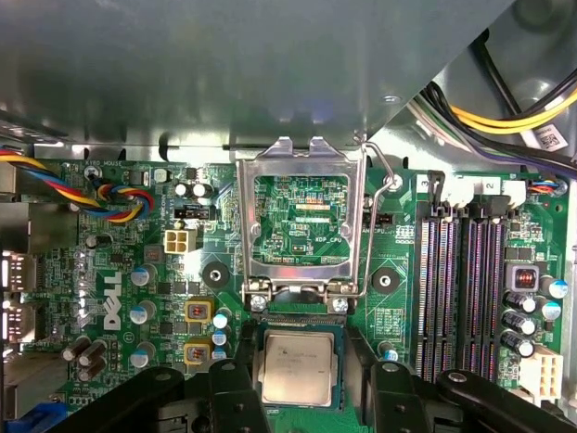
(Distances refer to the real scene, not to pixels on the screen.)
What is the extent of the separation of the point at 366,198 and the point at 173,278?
9.1 centimetres

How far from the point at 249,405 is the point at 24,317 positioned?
0.13 meters

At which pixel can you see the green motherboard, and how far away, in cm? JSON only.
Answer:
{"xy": [113, 274], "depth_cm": 16.3}

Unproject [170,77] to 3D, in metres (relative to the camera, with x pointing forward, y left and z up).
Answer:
(0.083, 0.027, 0.031)

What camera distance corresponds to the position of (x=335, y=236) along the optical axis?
0.16 m

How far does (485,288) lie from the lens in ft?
0.51

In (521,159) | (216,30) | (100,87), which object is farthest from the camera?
(521,159)

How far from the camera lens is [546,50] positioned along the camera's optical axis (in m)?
0.17

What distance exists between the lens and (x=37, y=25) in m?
0.06

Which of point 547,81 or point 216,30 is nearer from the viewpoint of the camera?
point 216,30

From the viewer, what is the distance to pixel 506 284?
0.16m

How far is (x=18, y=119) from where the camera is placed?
0.12 metres

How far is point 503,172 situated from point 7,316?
22.6 centimetres

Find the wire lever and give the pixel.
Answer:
[367, 240]

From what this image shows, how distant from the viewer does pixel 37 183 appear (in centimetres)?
14.7

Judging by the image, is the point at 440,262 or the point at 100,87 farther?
the point at 440,262

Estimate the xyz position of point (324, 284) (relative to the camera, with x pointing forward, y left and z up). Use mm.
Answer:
(156, -15, -29)

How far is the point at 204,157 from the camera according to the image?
0.17m

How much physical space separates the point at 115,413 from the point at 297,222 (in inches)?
3.94

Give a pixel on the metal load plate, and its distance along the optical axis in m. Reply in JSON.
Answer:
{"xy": [302, 219], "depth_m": 0.162}
